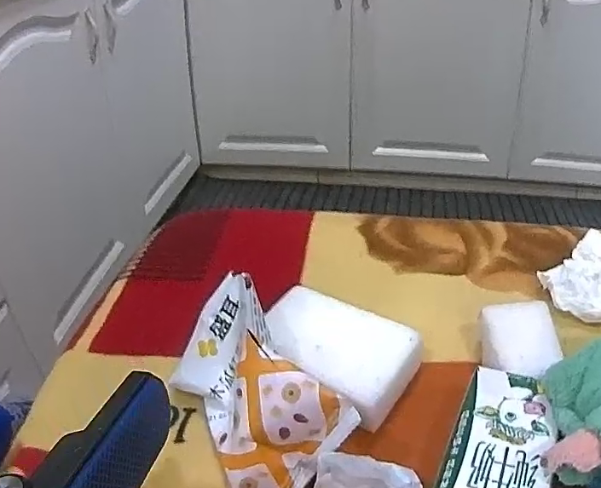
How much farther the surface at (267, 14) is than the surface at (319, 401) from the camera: 3.4 feet.
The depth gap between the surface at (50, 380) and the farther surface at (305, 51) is 3.2 feet.
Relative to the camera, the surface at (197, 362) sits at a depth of 0.9 feet.
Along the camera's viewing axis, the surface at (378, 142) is 4.6 feet out.
